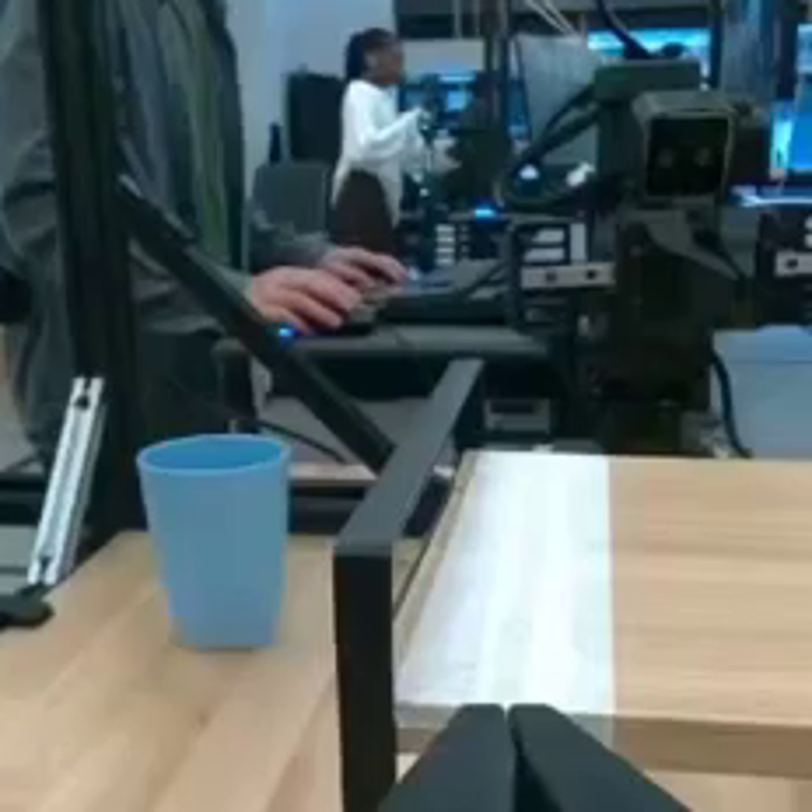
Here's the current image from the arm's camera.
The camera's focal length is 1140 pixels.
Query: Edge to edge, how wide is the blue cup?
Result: ~7.0 centimetres.
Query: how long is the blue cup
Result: ~12.0 centimetres.
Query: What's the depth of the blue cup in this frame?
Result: ~57.9 centimetres.
